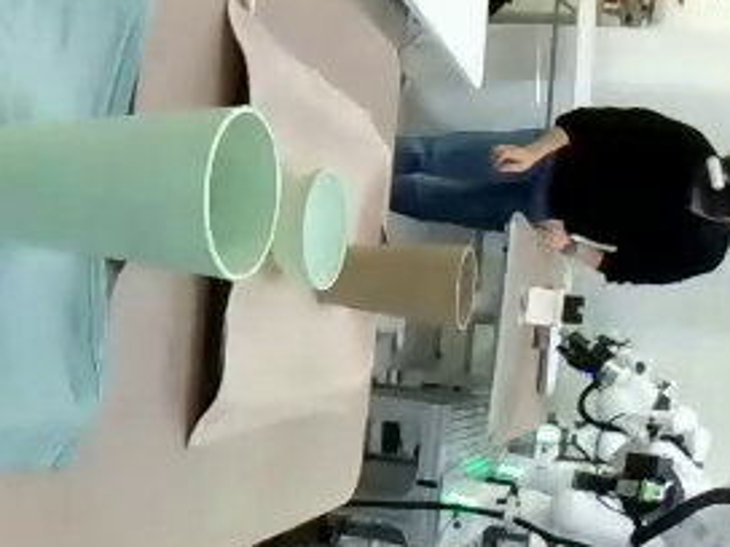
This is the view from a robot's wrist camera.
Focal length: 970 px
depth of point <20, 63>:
562 mm
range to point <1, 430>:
550 mm
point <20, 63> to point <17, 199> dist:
120 mm
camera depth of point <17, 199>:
488 mm
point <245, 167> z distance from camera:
517 mm
